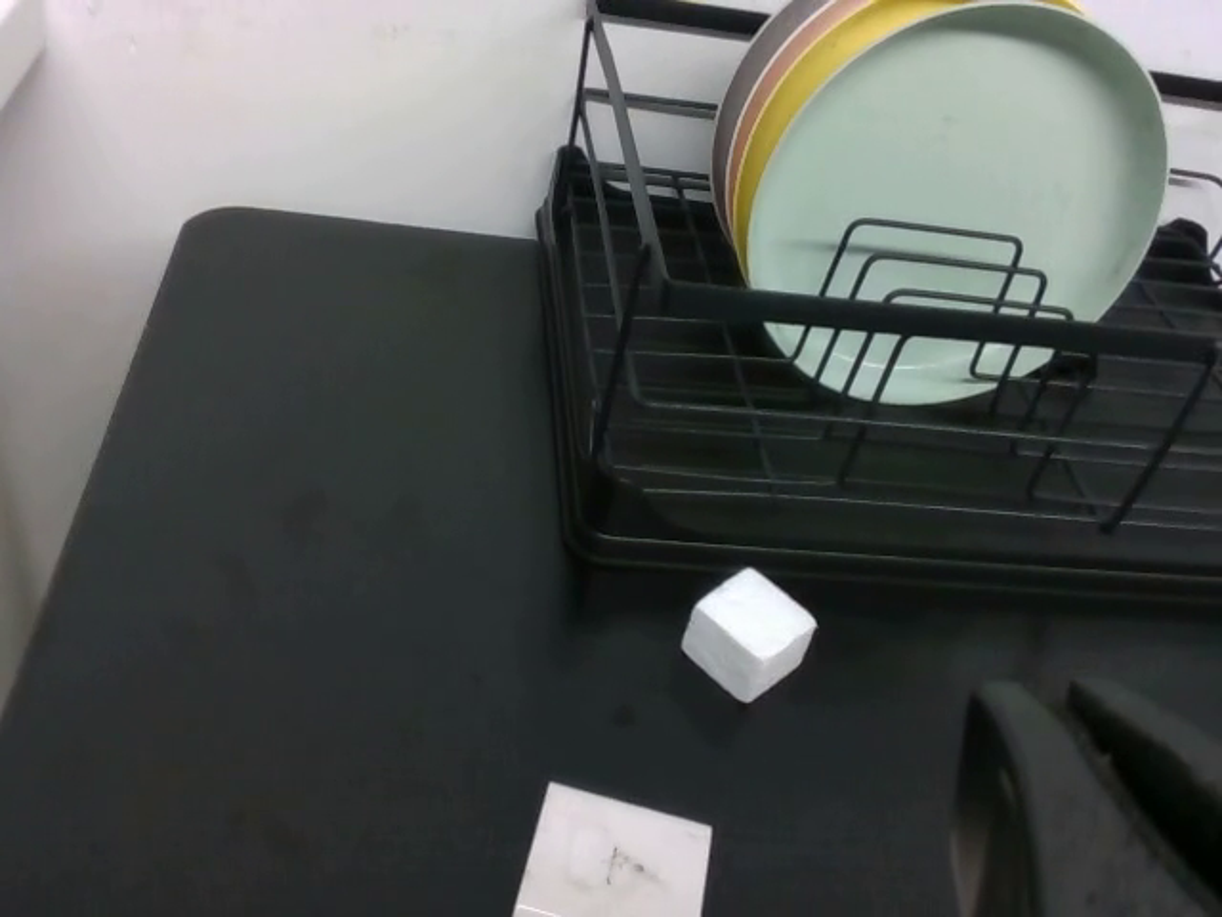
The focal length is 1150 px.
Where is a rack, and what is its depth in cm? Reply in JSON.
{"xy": [1072, 478], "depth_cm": 57.8}
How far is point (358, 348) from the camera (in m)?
0.58
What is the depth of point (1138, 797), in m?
0.09
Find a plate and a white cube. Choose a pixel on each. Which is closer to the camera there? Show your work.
Plate: pixel (1007, 119), depth ≈ 54.2 cm
White cube: pixel (749, 635), depth ≈ 43.7 cm
Comparison: 43.7 < 54.2
Closer to the camera: white cube
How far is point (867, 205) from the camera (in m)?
0.56
